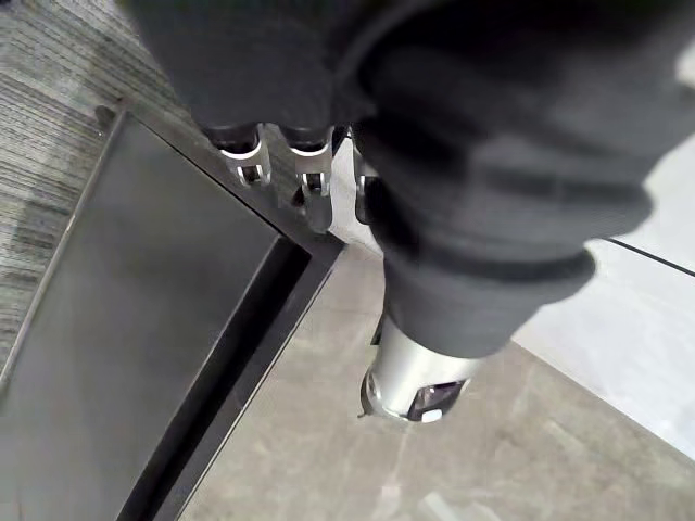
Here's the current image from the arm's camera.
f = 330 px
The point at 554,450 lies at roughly 9 centimeters from the camera.
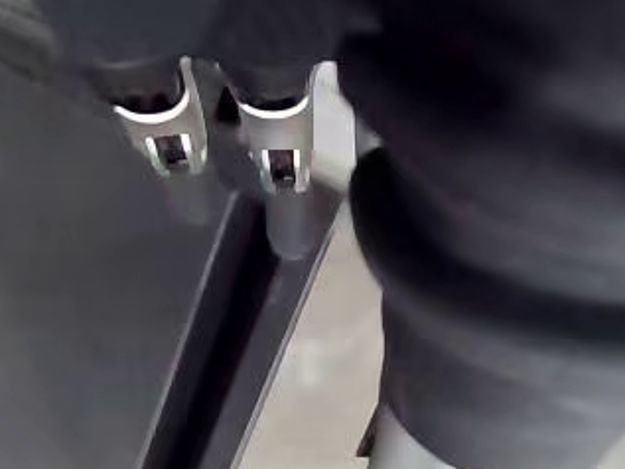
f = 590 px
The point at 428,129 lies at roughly 7 centimeters from the camera.
